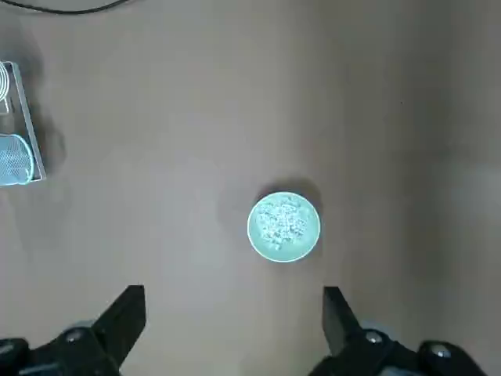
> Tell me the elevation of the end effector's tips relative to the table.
0.455 m
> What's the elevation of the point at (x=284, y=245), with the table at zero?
0.021 m
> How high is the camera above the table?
0.601 m
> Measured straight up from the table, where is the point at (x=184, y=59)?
0.000 m
